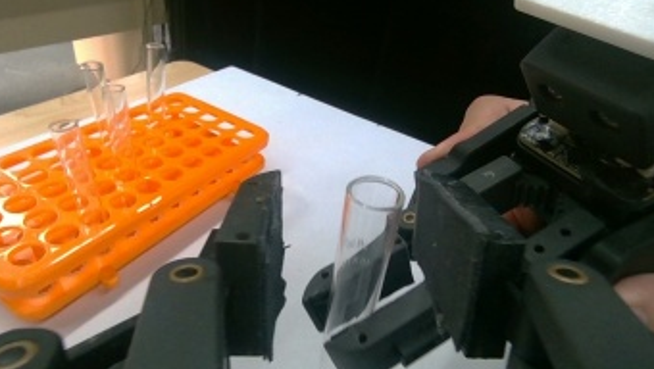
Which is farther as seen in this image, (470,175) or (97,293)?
(97,293)

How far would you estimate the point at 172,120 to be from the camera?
38.5 cm

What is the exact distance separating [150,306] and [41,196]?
10.59 inches

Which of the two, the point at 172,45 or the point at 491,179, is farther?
the point at 172,45

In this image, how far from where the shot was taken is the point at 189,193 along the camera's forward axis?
1.041ft

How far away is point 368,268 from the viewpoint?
124mm

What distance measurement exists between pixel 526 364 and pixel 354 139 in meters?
0.445

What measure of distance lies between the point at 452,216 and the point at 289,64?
52.34 inches

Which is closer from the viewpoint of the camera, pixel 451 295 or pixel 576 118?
pixel 451 295

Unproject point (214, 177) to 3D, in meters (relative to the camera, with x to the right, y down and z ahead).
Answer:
(-0.092, -0.005, 0.338)

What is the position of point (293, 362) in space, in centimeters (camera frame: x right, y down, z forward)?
(-2.1, 11.3, 26.0)

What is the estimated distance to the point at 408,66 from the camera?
1111 millimetres

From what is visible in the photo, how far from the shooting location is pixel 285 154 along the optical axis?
0.456 m

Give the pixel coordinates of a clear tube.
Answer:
[360, 268]

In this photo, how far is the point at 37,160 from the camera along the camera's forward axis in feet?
0.995

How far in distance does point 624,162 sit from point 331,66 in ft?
3.875

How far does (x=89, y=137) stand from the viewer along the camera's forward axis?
0.338 m

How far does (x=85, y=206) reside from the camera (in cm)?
26.3
